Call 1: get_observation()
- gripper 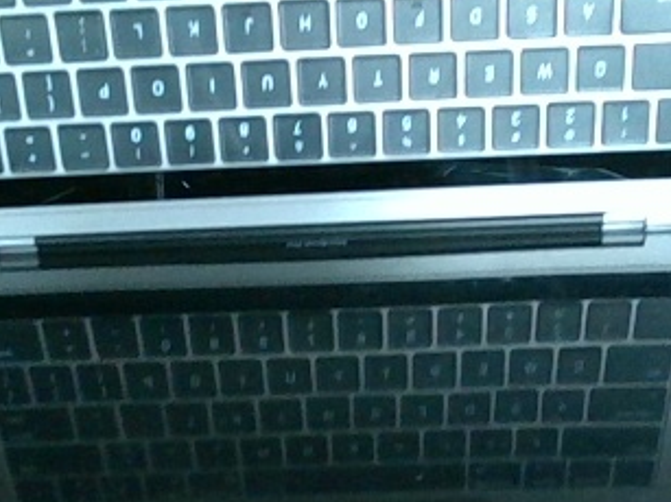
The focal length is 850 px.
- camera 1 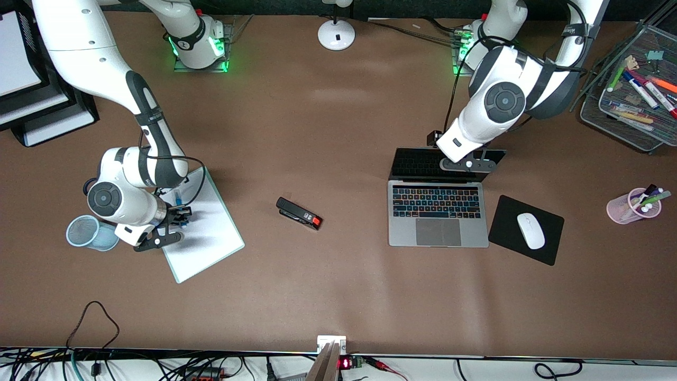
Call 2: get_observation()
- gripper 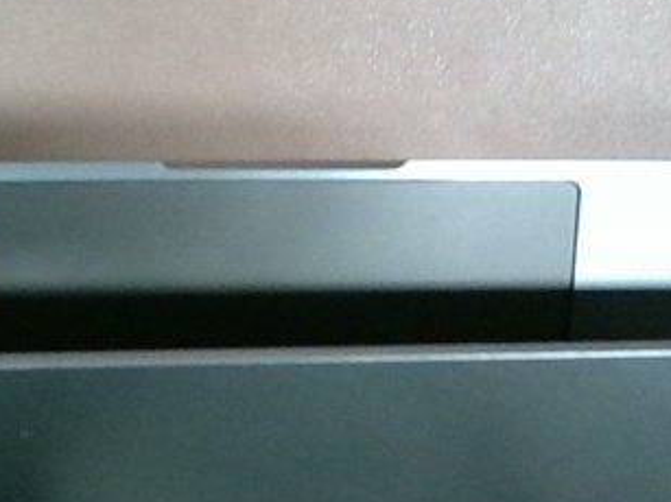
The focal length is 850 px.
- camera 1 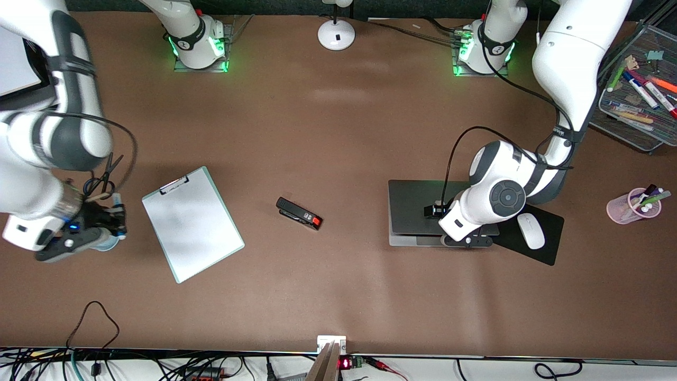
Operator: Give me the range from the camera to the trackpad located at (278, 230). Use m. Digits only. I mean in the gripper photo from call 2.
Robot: 0.195
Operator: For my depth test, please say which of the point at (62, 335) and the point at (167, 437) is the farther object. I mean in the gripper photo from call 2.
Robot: point at (62, 335)
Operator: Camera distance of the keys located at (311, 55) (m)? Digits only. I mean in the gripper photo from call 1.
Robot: 0.293
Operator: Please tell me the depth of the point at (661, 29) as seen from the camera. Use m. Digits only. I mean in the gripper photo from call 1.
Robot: 0.289
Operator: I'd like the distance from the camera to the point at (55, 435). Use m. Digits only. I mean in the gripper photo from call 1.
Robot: 0.189
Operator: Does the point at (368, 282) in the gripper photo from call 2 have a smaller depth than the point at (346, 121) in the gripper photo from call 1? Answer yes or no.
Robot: yes
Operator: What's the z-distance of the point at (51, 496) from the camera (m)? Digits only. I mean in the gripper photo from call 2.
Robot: 0.125
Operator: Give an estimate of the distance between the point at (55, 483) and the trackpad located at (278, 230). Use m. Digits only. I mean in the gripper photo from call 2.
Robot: 0.086
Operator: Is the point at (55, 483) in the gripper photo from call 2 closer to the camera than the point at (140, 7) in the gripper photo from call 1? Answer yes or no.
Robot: yes
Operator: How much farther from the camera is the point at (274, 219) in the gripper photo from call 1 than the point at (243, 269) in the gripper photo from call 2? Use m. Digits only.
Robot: 0.112
